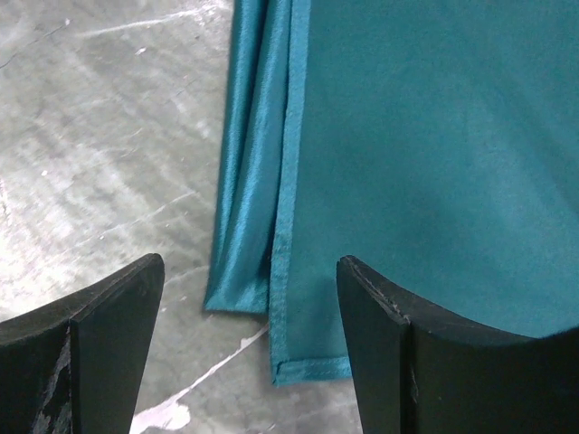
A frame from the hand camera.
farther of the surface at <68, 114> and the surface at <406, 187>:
The surface at <406, 187>.
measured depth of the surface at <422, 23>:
18 cm.
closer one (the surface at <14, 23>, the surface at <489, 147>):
The surface at <14, 23>.
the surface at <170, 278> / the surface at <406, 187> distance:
11 cm.
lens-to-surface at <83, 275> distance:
15 cm.
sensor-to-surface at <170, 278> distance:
16 cm.
